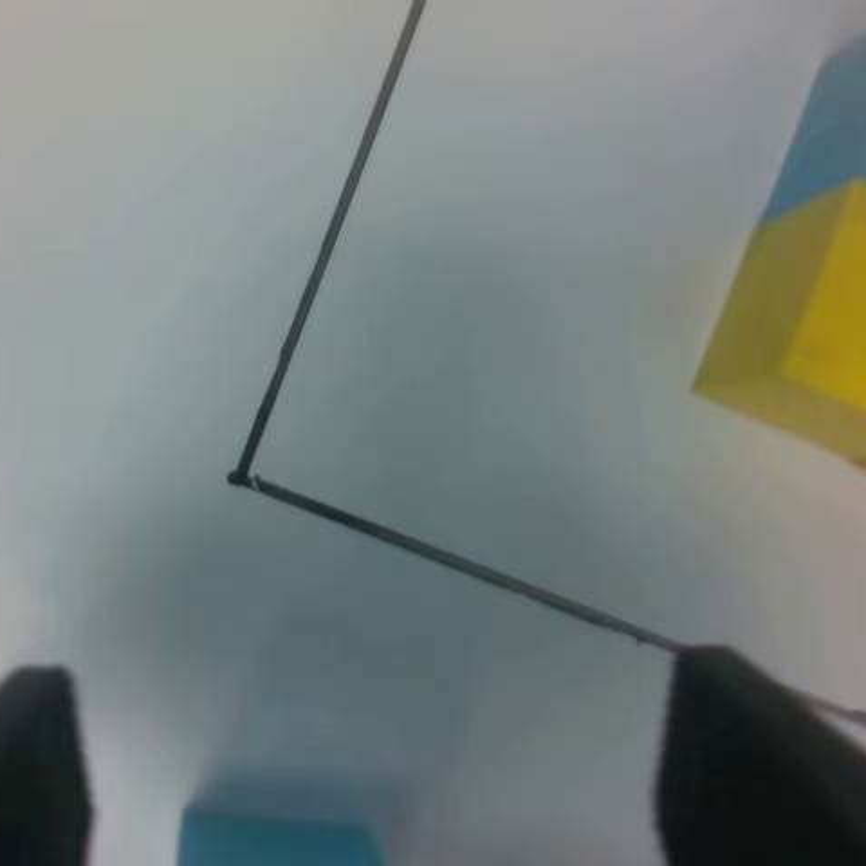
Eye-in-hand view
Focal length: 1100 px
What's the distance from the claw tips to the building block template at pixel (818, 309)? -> 13.2 cm.
